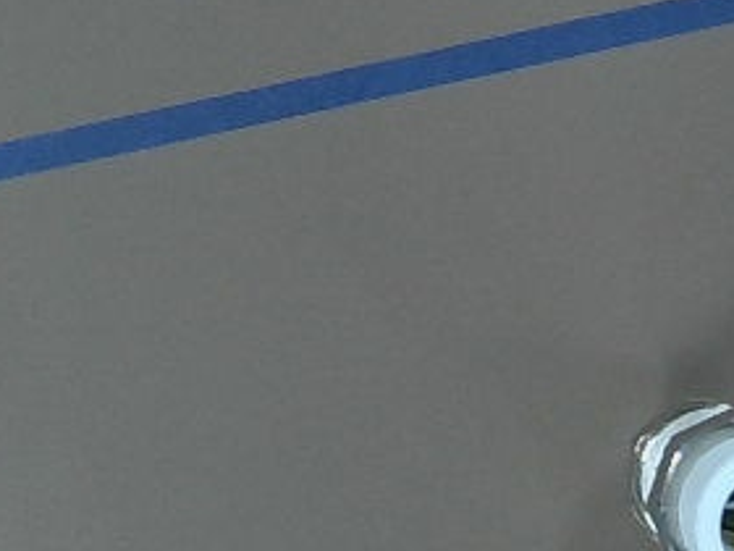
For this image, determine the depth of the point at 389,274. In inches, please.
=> Roughly 13.5 in
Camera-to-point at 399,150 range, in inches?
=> Roughly 13.5 in
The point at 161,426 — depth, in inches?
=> Roughly 13.6 in
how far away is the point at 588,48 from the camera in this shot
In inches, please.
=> Roughly 13.4 in
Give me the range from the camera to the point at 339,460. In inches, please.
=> Roughly 13.5 in
